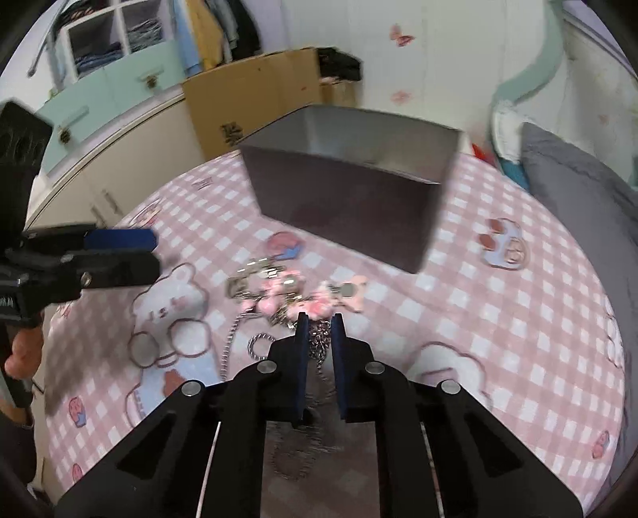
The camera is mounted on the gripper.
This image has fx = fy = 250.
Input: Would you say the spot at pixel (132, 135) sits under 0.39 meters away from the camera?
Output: no
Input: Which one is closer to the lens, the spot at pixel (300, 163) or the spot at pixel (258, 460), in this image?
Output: That would be the spot at pixel (258, 460).
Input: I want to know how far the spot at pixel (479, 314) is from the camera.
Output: Looks like 0.123 meters.
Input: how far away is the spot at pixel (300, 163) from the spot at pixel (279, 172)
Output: They're about 0.021 meters apart.
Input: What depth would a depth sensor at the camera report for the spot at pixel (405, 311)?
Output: It's roughly 0.133 meters from the lens.
